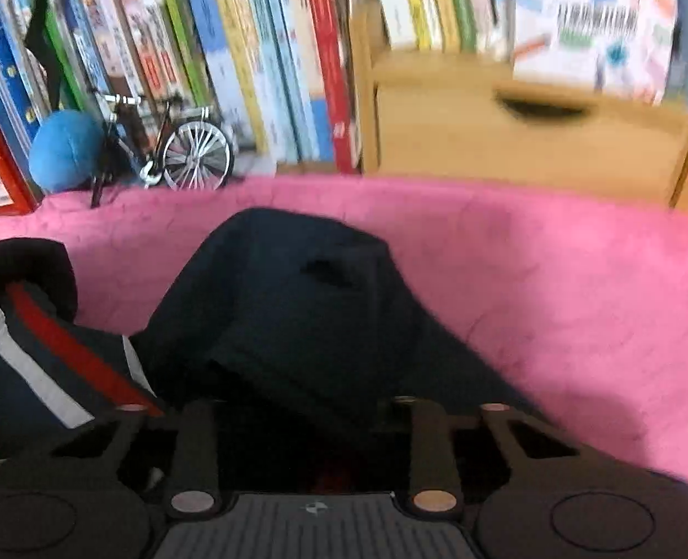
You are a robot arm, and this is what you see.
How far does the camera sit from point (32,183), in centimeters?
34.0 centimeters
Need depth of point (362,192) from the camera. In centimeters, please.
28.5 centimeters
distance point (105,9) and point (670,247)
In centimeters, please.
45.2 centimeters
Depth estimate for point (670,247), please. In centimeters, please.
21.0 centimeters
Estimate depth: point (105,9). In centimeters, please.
24.2 centimeters
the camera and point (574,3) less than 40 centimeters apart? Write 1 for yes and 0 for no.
1
